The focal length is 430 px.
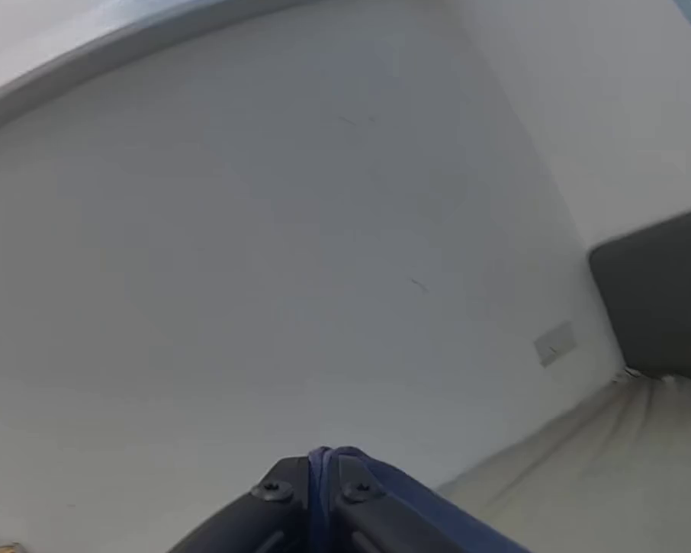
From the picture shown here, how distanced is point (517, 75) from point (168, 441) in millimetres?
1789

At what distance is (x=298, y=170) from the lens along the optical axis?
1.42 m

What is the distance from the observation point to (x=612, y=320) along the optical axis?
4.657ft

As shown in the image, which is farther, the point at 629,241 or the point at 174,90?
the point at 174,90

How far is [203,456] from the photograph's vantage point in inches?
48.61

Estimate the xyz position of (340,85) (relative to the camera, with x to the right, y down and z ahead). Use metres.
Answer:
(-0.012, -0.702, 1.498)

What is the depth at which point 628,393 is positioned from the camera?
1268 mm

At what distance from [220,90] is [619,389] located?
71.02 inches

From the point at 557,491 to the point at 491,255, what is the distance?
2.647ft

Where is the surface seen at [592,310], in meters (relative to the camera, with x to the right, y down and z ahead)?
(0.940, 0.127, 1.479)

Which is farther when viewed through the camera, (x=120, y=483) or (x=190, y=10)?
(x=190, y=10)

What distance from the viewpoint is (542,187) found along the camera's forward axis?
5.034 ft

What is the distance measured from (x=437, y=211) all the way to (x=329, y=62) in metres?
0.69

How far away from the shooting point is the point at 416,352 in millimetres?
1373

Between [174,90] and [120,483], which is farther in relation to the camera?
[174,90]

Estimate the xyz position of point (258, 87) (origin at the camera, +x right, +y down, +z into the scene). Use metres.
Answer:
(-0.312, -0.690, 1.459)

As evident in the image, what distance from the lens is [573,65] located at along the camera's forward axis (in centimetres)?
120.0

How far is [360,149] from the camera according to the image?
1.46m

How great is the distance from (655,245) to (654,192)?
0.536 feet

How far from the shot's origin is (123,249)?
51.41 inches

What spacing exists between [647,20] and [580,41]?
0.28 metres
